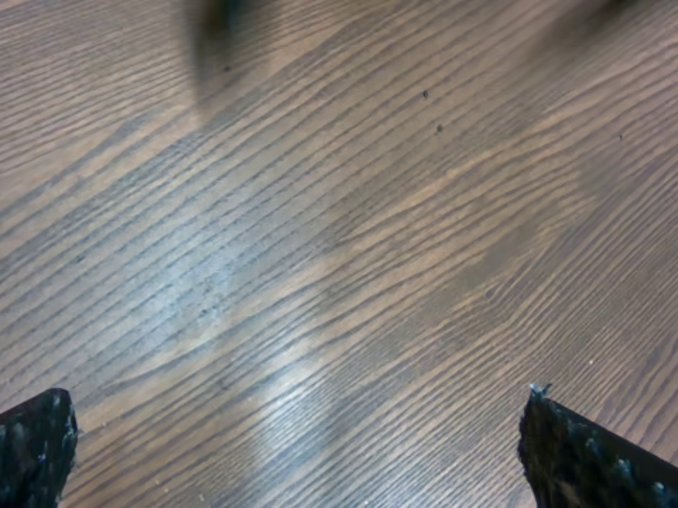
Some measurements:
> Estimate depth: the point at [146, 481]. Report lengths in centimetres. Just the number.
20.5
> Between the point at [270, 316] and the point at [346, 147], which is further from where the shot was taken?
point at [346, 147]
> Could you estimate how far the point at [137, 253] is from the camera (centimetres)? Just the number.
23.1
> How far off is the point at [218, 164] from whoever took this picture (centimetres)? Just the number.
25.5
